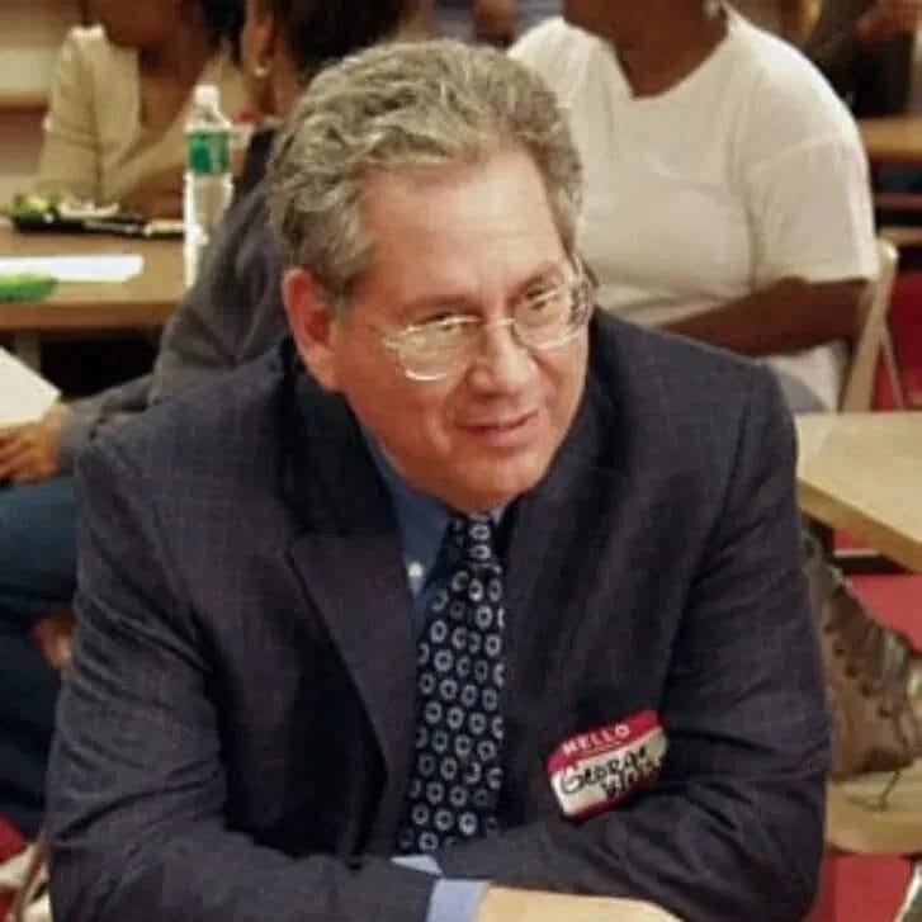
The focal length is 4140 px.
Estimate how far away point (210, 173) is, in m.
6.59
